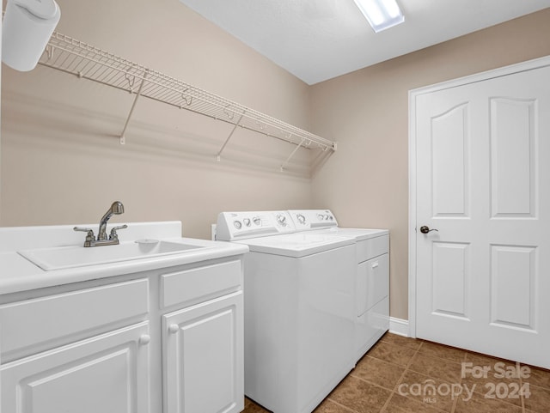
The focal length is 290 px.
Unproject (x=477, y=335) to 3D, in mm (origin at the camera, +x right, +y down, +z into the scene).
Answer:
(1470, 937, 2115)

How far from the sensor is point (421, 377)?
1.82m

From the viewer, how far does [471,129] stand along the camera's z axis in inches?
84.0

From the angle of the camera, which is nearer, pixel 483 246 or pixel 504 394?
pixel 504 394

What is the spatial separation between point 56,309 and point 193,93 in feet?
4.43

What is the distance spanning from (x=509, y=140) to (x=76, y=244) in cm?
269

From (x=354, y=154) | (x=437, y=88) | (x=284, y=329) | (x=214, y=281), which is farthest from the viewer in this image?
(x=354, y=154)

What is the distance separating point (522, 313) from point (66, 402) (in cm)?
254

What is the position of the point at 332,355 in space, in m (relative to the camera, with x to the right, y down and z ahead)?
(0.32, 0.85, 1.65)

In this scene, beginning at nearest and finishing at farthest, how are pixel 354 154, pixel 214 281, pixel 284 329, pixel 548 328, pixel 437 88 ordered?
pixel 214 281 → pixel 284 329 → pixel 548 328 → pixel 437 88 → pixel 354 154

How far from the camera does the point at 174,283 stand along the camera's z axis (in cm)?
108

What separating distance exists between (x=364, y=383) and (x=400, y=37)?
2427 millimetres

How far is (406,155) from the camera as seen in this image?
2432 mm

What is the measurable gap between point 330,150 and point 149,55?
5.84 feet

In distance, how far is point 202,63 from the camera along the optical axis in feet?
6.39

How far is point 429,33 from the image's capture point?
2158mm

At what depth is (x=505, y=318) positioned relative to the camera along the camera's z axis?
202 cm

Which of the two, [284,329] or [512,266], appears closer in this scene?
[284,329]

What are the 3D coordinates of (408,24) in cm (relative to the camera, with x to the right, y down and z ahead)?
(94, -128, 205)

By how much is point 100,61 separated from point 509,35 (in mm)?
2593

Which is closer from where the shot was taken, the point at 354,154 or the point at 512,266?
the point at 512,266

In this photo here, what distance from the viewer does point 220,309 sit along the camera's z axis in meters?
1.26

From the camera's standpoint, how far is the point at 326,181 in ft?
9.53
